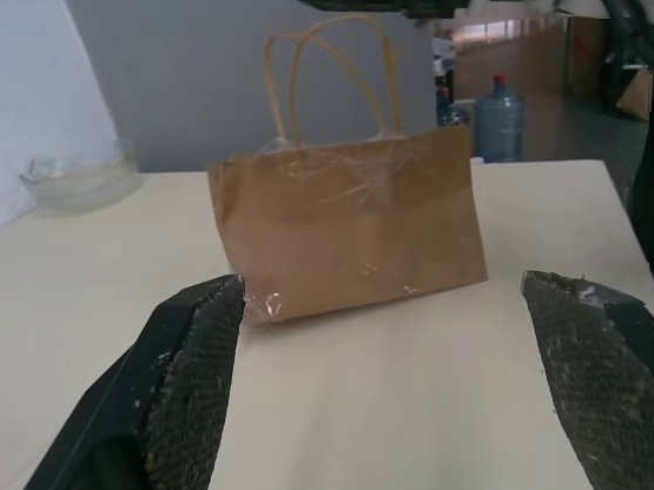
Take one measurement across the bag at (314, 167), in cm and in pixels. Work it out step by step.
True size ≈ 18.8 cm
Opposite edges: (211, 187), (470, 139)
Size in the image = sqrt((470 - 211)^2 + (187 - 139)^2) = 263 px
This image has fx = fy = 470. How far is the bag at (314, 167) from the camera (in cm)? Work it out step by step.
Distance = focal length * true size / size in the image = 470 * 18.8 / 263 = 33.6 cm
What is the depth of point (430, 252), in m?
0.354
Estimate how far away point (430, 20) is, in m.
0.234
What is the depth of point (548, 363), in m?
0.092
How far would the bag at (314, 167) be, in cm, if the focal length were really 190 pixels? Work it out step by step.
Distance = focal length * true size / size in the image = 190 * 18.8 / 263 = 13.6 cm
